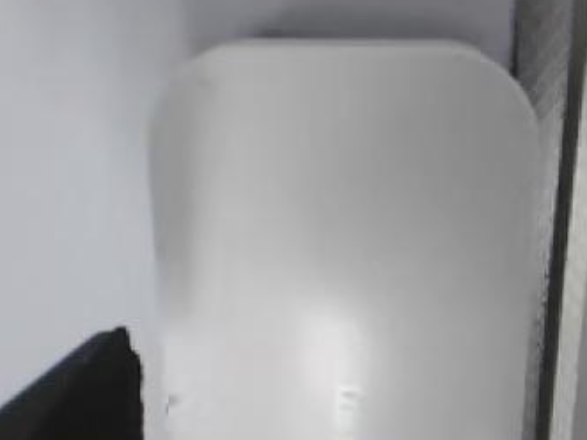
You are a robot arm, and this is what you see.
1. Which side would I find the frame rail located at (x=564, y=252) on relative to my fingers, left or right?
Easy: right.
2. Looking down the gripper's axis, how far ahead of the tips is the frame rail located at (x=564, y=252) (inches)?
I'd say 2.0 inches.
